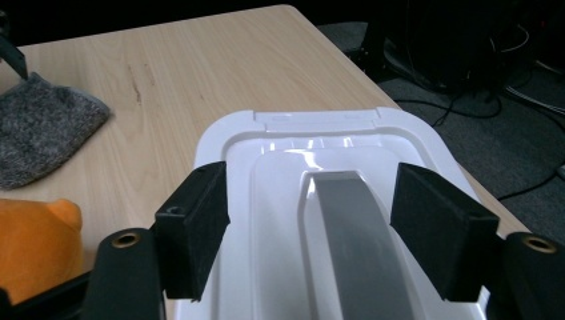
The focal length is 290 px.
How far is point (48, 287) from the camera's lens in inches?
7.37

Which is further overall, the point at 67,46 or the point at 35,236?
the point at 67,46

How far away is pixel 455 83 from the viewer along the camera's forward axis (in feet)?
4.85

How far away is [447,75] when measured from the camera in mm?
1480

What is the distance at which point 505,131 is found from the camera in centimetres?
141.9

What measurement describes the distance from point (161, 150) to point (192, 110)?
0.08m

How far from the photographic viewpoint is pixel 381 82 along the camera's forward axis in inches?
63.04

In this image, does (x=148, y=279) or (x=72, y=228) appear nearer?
(x=148, y=279)

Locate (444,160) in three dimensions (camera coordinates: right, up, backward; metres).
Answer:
(0.107, -0.001, -0.190)

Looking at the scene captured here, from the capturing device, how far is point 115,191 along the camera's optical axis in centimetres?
31.0

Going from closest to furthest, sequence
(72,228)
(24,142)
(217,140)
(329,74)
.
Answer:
(217,140)
(72,228)
(24,142)
(329,74)

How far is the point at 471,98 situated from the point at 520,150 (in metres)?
0.37

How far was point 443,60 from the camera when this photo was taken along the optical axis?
1.45 m

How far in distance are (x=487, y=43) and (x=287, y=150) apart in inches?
64.37

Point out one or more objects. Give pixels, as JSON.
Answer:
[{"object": "grey handle", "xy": [353, 240]}]

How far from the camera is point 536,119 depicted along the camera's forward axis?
58.63 inches

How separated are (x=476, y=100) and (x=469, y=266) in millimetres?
1816

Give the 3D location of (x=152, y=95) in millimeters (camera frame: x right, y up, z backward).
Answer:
(-183, 91, -407)
